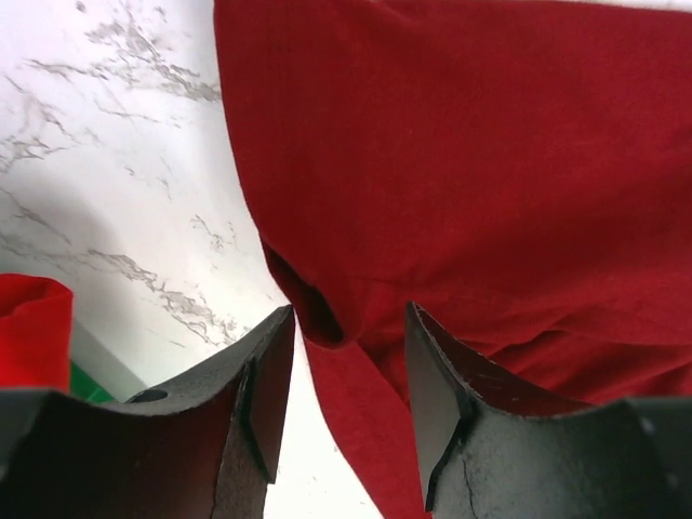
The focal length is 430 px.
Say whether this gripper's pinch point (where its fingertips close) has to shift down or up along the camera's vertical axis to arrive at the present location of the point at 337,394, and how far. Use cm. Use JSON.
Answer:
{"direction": "down", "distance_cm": 5.0}

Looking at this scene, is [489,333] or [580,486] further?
[489,333]

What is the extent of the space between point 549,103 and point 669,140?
0.047 meters

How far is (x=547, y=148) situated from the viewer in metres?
0.161

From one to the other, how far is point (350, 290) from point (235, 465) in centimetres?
11.9

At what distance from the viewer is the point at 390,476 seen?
0.772 ft

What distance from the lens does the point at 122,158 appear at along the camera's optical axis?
0.182 m

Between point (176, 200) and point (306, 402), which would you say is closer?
point (176, 200)

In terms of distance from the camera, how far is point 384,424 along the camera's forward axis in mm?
220

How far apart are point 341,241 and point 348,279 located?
18mm

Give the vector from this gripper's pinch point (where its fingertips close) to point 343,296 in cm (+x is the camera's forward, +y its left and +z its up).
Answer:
(4.0, 0.2, 0.3)

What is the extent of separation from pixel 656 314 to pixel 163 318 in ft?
0.746

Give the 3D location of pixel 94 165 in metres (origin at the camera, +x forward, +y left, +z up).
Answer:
(0.184, 0.113, 0.042)

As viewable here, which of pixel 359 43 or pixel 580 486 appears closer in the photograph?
pixel 580 486

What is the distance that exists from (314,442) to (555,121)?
0.666 feet

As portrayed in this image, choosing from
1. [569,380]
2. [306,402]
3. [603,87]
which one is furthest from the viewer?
[306,402]

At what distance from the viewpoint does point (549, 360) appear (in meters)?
0.194

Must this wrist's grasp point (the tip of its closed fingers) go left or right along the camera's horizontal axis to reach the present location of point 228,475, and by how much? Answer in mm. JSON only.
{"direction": "left", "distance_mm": 19}

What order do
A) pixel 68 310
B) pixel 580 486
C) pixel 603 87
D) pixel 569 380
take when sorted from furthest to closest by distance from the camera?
1. pixel 569 380
2. pixel 68 310
3. pixel 603 87
4. pixel 580 486

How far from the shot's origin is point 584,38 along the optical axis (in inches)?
5.69

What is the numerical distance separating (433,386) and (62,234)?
0.193 meters

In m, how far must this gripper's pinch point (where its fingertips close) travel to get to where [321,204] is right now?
0.051

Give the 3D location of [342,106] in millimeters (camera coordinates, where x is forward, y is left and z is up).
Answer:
(162, 4, 59)

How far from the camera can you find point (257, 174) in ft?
0.555

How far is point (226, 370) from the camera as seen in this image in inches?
3.45

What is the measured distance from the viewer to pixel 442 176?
0.170 meters

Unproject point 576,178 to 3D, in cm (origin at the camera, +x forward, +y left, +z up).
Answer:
(16.5, -8.8, 3.2)
